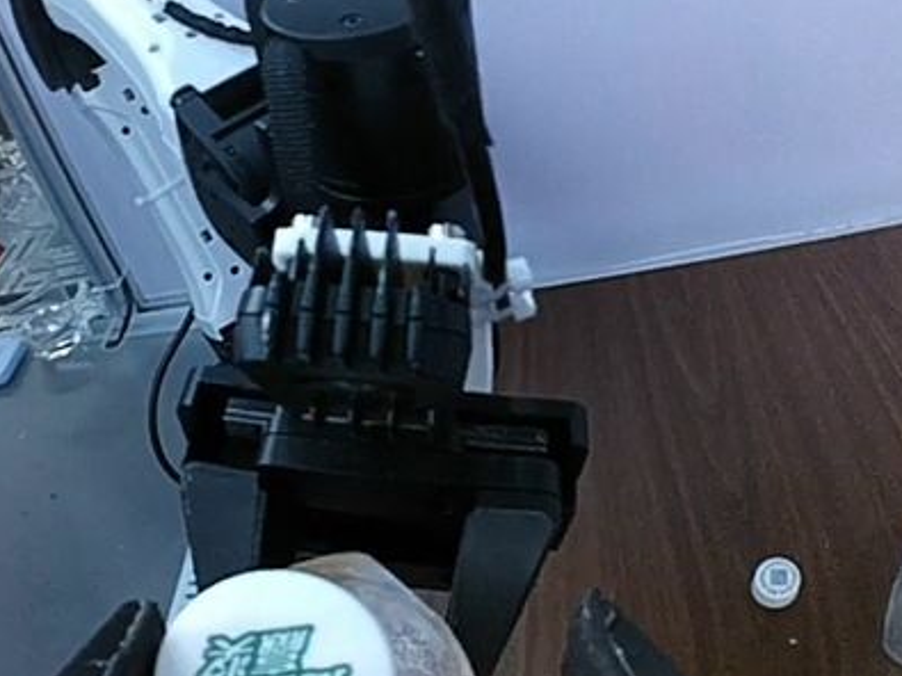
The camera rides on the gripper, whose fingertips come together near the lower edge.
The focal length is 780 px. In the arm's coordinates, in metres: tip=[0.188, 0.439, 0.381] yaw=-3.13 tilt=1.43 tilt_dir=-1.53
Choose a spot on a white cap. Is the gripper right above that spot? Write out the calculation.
White cap: pixel (275, 670)
Spot straight below the gripper: (365, 647)
Error right in the picture ≈ -0.008 m
Error up in the picture ≈ -0.009 m
Picture right, in the arm's axes = (cos(yaw), sin(yaw)) = (cos(-3.13), sin(-3.13)) = (-1.000, -0.012)
Picture up, in the arm's axes = (-sin(yaw), cos(yaw)) = (0.012, -1.000)
Move = error right · picture right + error up · picture up = -0.008 · (-1.000, -0.012) + (-0.009) · (0.012, -1.000) = (0.008, 0.009) m
Goal = tip + move = (0.188, 0.439) + (0.008, 0.009) = (0.196, 0.448) m
Distance to move = √(0.008² + 0.009²) = 0.012 m
Lined up (within 0.02 m)? 0.012 < 0.02, so yes
